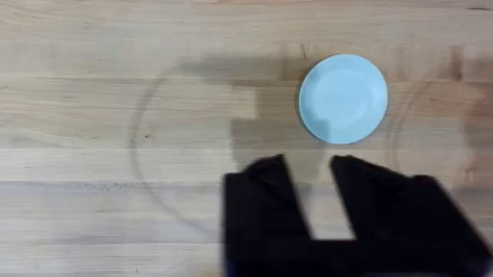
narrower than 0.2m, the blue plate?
yes
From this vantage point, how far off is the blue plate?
about 0.364m
